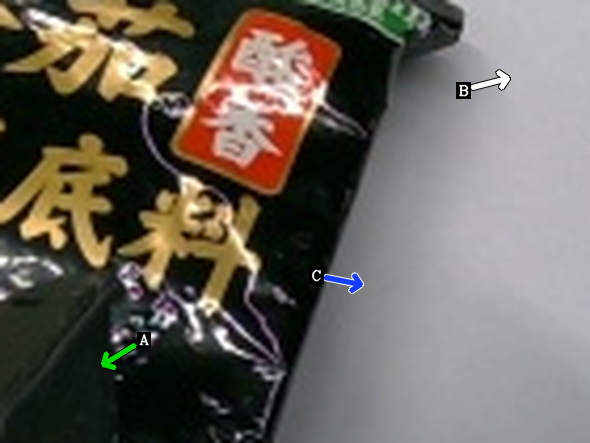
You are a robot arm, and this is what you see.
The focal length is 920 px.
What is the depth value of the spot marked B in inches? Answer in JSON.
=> {"result_in": 8.0}
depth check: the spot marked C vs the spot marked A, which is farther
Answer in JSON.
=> {"result": "spot marked C"}
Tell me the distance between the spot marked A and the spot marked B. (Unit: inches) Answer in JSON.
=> {"result_in": 5.5}
